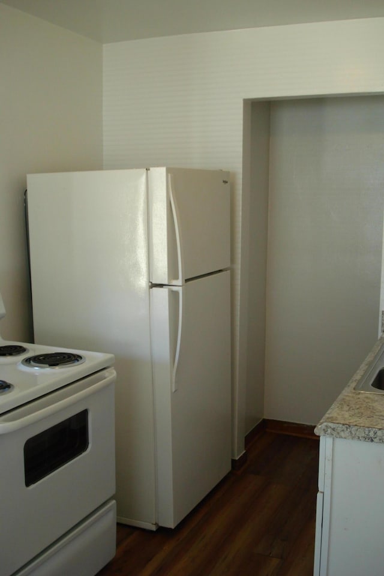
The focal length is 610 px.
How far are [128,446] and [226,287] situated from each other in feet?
3.10

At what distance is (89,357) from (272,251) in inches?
73.0

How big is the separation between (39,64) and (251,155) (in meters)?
1.28

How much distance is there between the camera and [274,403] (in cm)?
401

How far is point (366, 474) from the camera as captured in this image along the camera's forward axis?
1.68 meters

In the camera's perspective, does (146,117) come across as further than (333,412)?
Yes

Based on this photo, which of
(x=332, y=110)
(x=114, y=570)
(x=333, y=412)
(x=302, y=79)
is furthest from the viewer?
(x=332, y=110)

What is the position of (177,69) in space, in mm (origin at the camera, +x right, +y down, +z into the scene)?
(-79, -1174, 3258)

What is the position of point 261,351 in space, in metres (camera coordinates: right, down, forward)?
(0.45, 0.41, 3.93)

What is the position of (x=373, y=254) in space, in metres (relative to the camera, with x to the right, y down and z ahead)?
(1.09, -0.20, 3.65)

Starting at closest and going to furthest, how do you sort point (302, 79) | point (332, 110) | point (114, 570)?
1. point (114, 570)
2. point (302, 79)
3. point (332, 110)

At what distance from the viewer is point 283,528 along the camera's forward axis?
9.27ft

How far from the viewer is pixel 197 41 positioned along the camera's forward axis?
126 inches

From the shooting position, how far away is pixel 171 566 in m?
2.53

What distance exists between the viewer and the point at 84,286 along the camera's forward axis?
107 inches

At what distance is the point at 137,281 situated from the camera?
2633 mm

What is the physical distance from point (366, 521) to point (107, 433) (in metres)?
1.07

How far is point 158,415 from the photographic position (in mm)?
2695

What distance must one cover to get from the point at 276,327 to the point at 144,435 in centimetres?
149

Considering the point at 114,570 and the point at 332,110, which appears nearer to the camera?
the point at 114,570

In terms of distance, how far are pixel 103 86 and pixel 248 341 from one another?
172 centimetres

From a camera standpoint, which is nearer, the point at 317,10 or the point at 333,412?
the point at 333,412

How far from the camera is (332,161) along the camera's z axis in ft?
12.1
